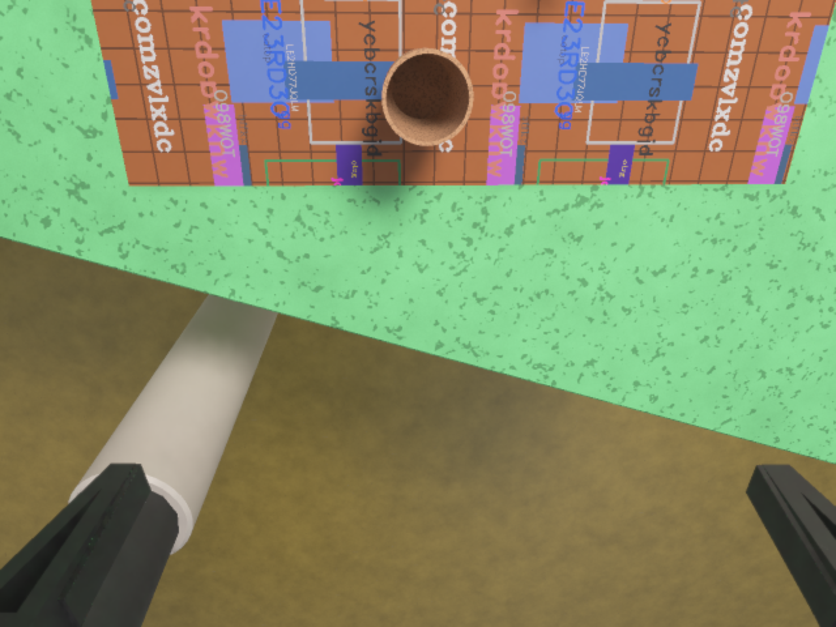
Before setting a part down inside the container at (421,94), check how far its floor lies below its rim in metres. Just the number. 0.063
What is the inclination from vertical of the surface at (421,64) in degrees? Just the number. 90
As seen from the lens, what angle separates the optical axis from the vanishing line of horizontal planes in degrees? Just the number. 64
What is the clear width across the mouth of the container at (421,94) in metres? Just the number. 0.039
